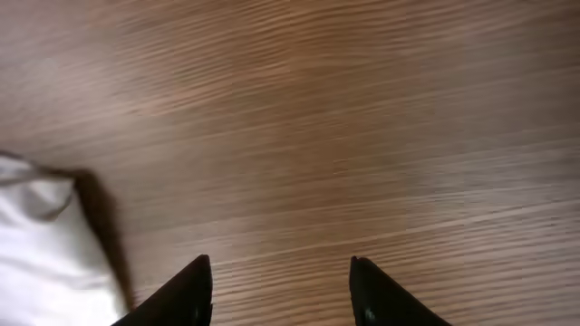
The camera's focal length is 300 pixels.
Range to the shirt seen at (x=45, y=263) (m)?

around 0.233m

Estimate the camera's range to the spot at pixel (x=378, y=100). [m]

around 0.185m

Give me the range from the camera to the spot at pixel (x=424, y=20). [m]

around 0.169m

Give me the range from the camera to the spot at pixel (x=239, y=91). [m]

around 0.187m

How far apart are the spot at pixel (x=92, y=129) and the shirt seen at (x=45, y=263) in real space, point to point (m)?

around 0.124m

For this image, determine the depth of the spot at pixel (x=402, y=87). [m]

around 0.181m

What depth does the camera see the spot at pixel (x=92, y=129) at (m)?

around 0.199m

